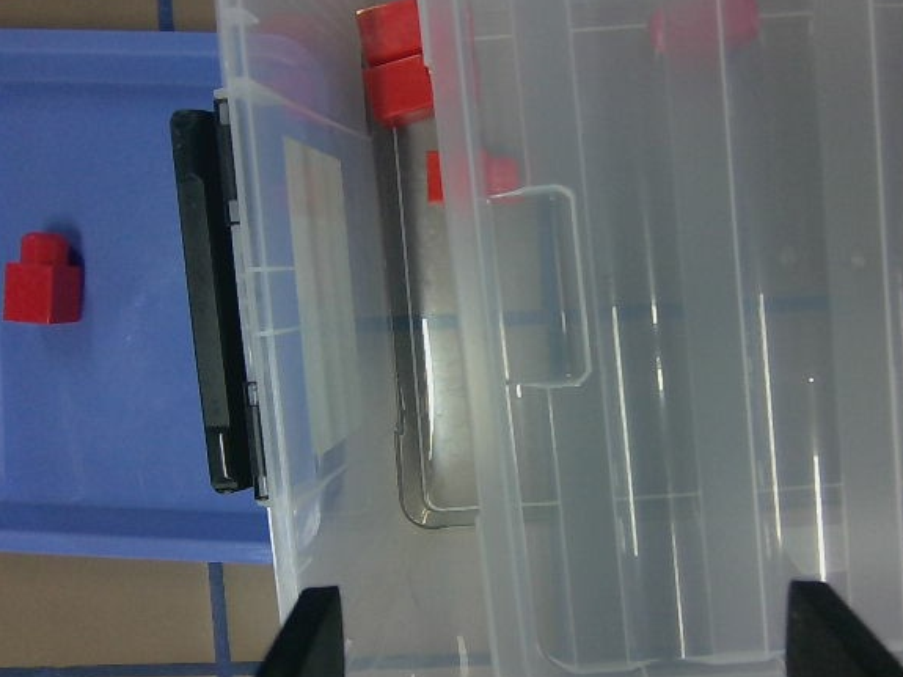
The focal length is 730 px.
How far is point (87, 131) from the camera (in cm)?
47.4
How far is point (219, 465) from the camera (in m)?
0.342
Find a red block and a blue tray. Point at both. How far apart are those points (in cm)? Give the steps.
Red block: pixel (40, 283), depth ≈ 45.2 cm
Blue tray: pixel (99, 424), depth ≈ 49.3 cm
Difference in the image plane ≈ 9.4 cm
Depth difference = 49.3 - 45.2 = 4.1 cm
Straight-line distance = √(difference in the image plane² + depth difference²) = √(9.4² + 4.1²) = 10.3 cm
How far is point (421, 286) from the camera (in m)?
0.475
